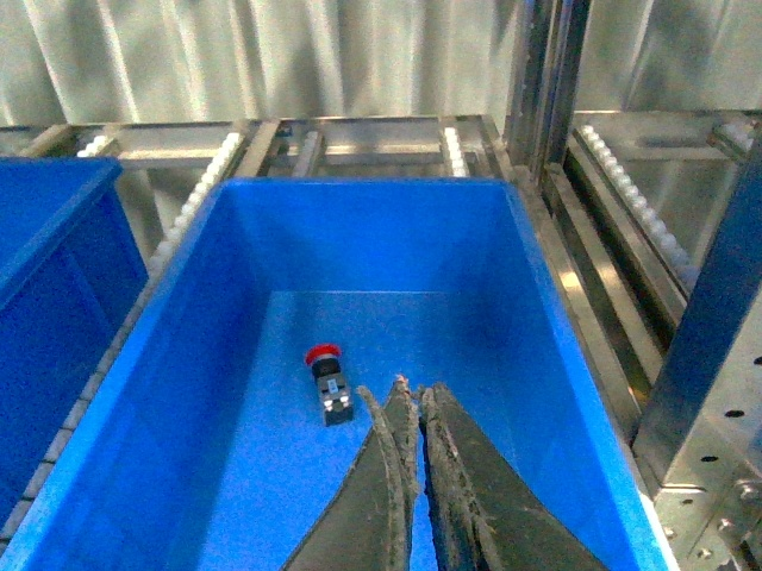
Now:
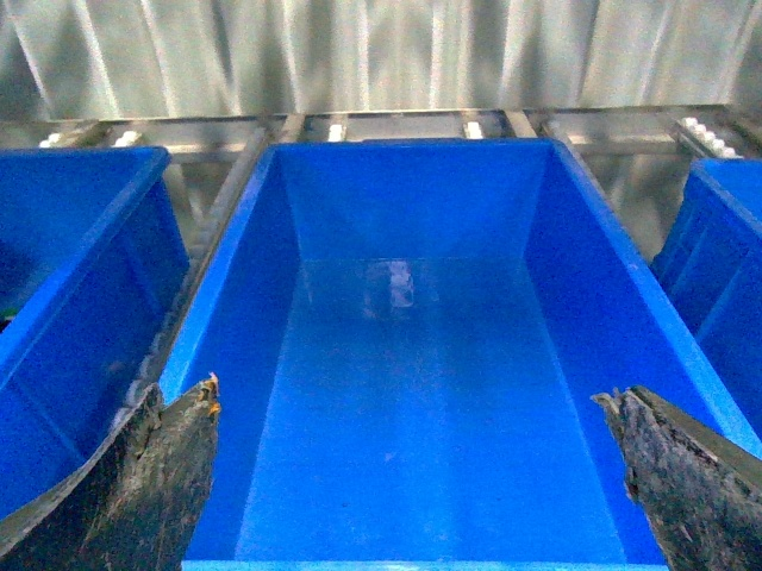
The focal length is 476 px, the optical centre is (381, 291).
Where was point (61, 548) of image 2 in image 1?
on the gripper
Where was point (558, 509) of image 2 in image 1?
hidden
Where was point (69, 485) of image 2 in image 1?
on the gripper
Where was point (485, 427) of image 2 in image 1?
hidden
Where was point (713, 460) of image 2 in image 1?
on the gripper
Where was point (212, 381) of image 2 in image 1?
on the gripper
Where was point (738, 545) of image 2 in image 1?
on the gripper
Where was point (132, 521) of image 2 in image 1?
on the gripper
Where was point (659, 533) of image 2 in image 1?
on the gripper
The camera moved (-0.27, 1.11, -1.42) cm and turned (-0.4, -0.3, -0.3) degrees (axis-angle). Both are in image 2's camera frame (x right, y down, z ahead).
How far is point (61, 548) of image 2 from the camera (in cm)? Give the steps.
Match in image 1: it moves with the camera, so can't triangulate
Estimated depth ≈ 6.0 cm
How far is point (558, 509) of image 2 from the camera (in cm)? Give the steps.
Match in image 1: hidden, so can't triangulate
Estimated depth ≈ 41.3 cm
